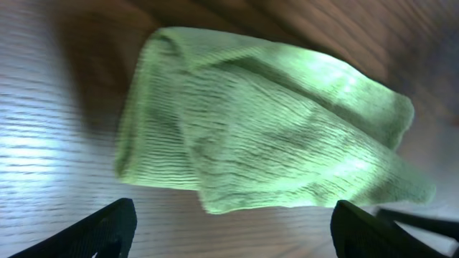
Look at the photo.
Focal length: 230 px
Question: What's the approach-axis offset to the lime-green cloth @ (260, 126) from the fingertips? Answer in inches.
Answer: 2.4 inches

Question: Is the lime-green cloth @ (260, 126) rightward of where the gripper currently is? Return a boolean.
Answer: True

